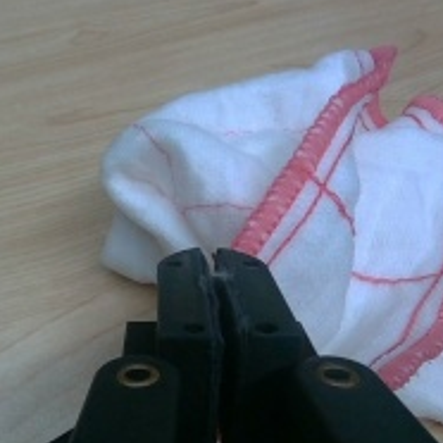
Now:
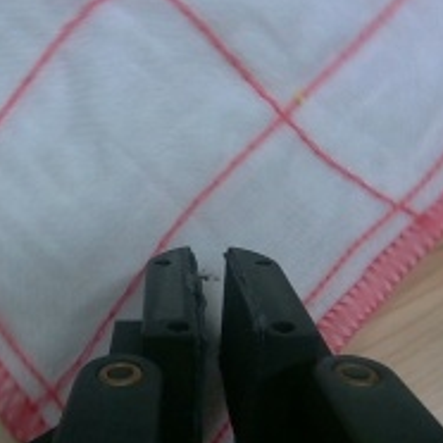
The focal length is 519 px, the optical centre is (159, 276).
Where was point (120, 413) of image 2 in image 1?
on the gripper
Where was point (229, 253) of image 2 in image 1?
on the gripper
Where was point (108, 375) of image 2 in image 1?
on the gripper
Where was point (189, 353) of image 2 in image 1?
on the gripper
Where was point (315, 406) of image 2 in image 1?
on the gripper
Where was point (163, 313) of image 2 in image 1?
on the gripper
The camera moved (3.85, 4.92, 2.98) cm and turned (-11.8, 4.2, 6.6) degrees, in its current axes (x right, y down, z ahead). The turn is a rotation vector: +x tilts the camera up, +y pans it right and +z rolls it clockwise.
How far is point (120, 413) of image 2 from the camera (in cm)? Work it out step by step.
Match in image 1: it moves with the camera, so can't triangulate
Depth by eye ≈ 6.3 cm
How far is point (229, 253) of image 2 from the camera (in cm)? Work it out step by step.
Match in image 1: it moves with the camera, so can't triangulate
Depth by eye ≈ 9.8 cm
